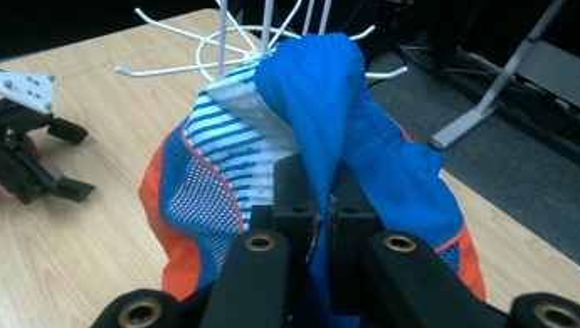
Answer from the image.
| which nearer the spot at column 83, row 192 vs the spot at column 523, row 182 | The spot at column 83, row 192. |
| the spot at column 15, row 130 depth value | 0.343 meters. |
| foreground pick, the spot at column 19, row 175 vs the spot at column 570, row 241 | The spot at column 19, row 175. |
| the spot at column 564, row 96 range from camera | 1.432 meters. |
